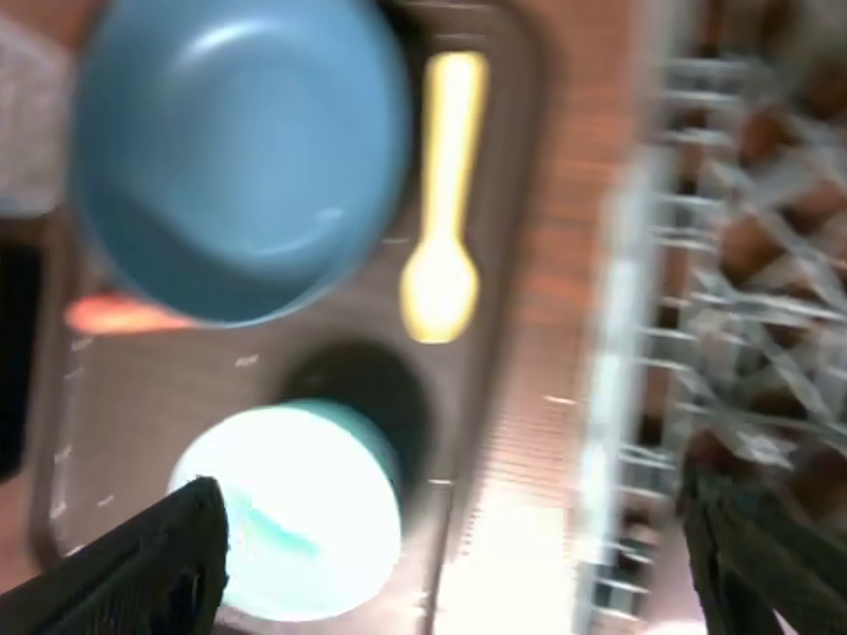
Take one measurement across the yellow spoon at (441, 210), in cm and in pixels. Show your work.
Real size ≈ 16.0 cm
Edges: (436, 343), (449, 54)
Apparent size = √((449 - 436)² + (343 - 54)²) = 289 px
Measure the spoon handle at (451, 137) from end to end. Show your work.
Real size ≈ 10.2 cm
Edges: (442, 237), (459, 52)
Apparent size = √((459 - 442)² + (237 - 52)²) = 186 px
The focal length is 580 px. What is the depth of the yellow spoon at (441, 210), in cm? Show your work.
Distance = focal length × real size / apparent size = 580 × 16.0 / 289 = 32.1 cm
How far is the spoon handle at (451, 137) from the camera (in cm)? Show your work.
Distance = focal length × real size / apparent size = 580 × 10.2 / 186 = 31.8 cm
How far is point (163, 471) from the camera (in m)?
0.376
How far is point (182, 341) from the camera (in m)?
0.368
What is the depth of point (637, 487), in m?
0.295
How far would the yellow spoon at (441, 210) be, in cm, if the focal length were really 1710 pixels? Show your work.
Distance = focal length × real size / apparent size = 1710 × 16.0 / 289 = 94.7 cm
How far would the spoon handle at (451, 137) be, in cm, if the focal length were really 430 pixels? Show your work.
Distance = focal length × real size / apparent size = 430 × 10.2 / 186 = 23.6 cm
